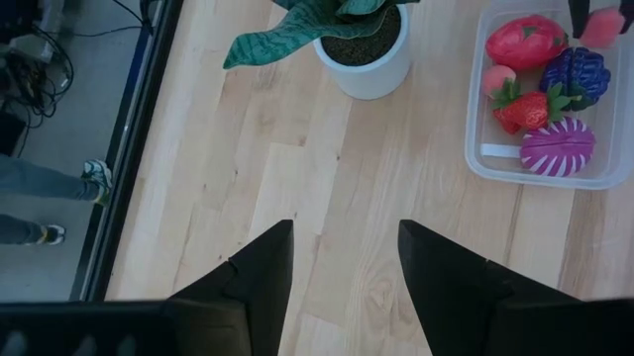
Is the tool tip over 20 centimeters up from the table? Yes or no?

yes

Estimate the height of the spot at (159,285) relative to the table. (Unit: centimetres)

It's 0.0 centimeters up.

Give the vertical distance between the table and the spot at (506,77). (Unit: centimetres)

Its height is 3.1 centimeters.

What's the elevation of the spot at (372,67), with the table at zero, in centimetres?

It's 7.1 centimeters up.

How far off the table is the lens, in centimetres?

The camera is at 36.2 centimeters.

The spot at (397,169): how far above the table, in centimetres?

It's 0.0 centimeters up.

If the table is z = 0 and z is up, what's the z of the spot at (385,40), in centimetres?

It's 6.9 centimeters up.

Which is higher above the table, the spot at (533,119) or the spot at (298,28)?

It's the spot at (298,28).

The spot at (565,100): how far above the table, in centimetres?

It's 5.0 centimeters up.

